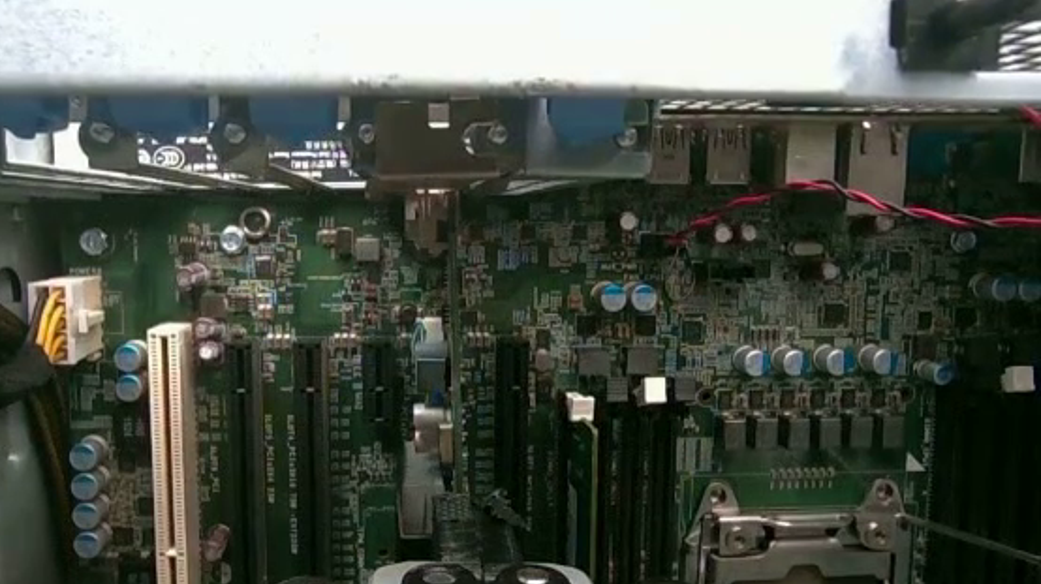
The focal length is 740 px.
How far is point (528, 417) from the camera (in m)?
0.23
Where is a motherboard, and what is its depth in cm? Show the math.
Pixel: (675, 378)
Edges: (69, 379), (935, 403)
Size in the image = sqrt((935 - 69)^2 + (403 - 379)^2) = 866 px
Physical size ≈ 27.4 cm
Depth = focal length * physical size / size in the image = 740 * 27.4 / 866 = 23.4 cm
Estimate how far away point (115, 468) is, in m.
0.23
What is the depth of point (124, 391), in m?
0.22
